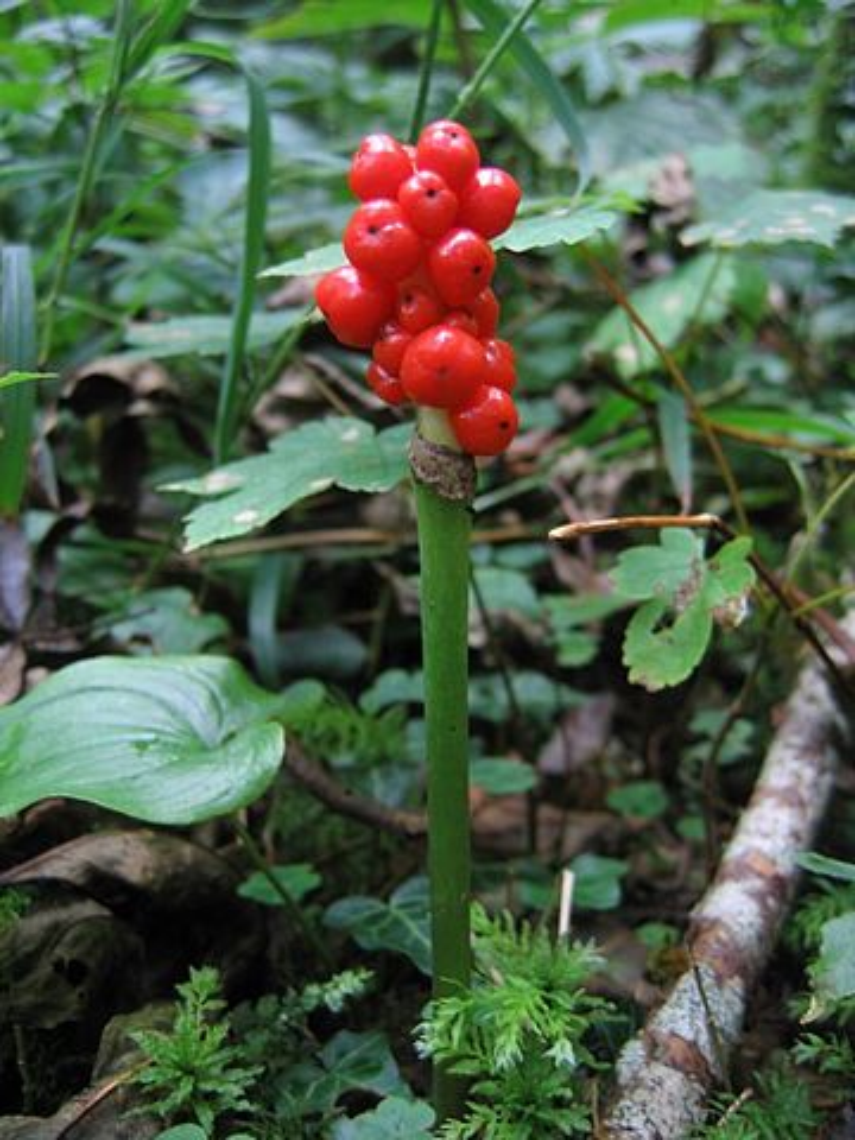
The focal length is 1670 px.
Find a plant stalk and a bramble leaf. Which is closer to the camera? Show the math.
Plant stalk: at (445, 749), depth ≈ 37.3 cm
Bramble leaf: at (680, 604), depth ≈ 43.3 cm
Depths: 37.3 < 43.3
Closer to the camera: plant stalk
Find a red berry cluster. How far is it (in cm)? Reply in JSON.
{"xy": [428, 281], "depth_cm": 36.1}
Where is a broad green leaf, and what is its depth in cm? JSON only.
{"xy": [293, 476], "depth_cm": 44.4}
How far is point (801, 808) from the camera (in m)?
0.462
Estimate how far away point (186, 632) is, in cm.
54.1
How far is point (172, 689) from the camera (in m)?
0.419
